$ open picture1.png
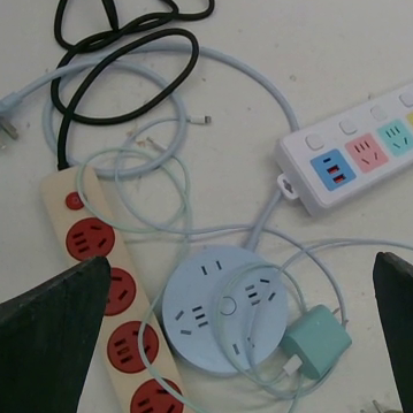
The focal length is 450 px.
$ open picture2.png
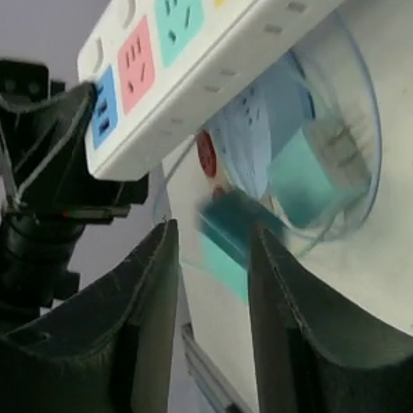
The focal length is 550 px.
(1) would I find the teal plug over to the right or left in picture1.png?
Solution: right
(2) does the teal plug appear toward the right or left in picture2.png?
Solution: right
